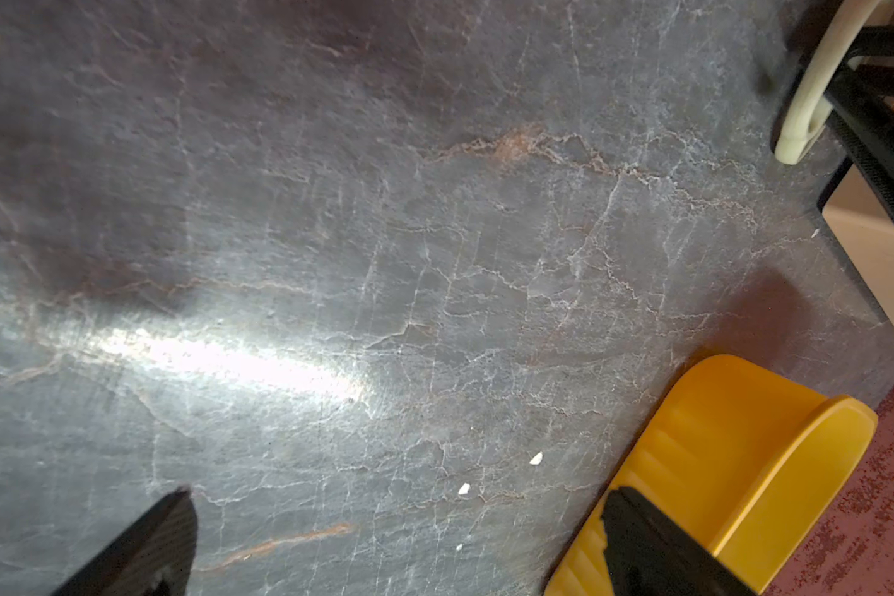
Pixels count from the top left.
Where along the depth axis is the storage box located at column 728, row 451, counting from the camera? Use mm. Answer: 231
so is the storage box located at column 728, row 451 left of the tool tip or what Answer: No.
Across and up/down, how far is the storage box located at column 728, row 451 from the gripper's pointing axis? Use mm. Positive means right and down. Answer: 180, 99
